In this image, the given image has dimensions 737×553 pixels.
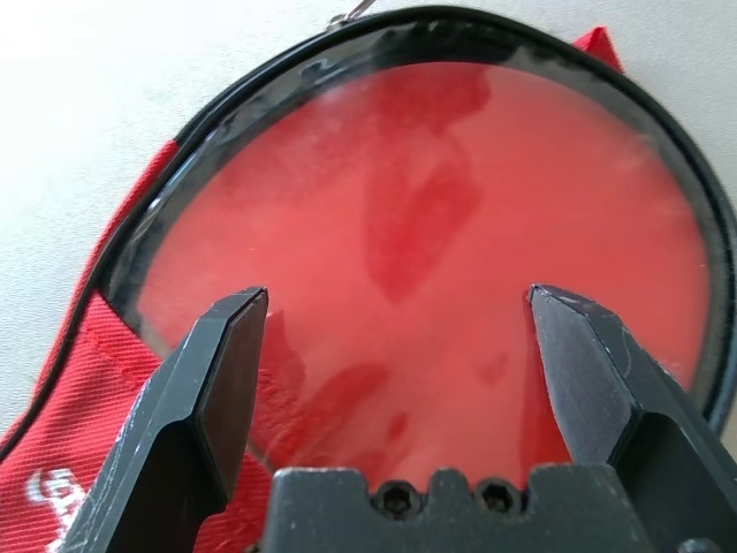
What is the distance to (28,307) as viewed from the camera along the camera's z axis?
0.168 metres

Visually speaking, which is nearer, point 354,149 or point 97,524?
point 97,524

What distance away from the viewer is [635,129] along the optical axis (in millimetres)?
160

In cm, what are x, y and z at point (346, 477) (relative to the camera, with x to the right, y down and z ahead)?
(-0.2, 2.8, 6.2)

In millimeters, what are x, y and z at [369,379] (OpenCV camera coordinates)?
(2, 32, 141)

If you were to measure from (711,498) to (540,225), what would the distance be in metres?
0.102

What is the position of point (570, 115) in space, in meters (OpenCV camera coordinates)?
(0.076, -0.058, 0.166)

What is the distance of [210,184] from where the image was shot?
0.537ft

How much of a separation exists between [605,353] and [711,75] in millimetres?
137

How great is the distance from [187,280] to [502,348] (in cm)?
10.5

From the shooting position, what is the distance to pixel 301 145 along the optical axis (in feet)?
0.559

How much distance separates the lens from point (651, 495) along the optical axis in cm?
7.9

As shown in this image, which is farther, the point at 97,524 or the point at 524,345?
the point at 524,345

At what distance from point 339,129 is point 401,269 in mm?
60

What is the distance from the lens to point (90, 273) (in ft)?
0.486

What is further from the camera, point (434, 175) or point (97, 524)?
point (434, 175)

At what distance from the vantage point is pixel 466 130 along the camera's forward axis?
0.167m

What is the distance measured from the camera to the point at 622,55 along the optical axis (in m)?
0.172

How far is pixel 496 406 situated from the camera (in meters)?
0.139

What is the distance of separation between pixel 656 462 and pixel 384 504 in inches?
1.98

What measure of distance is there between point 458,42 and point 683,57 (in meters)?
0.082
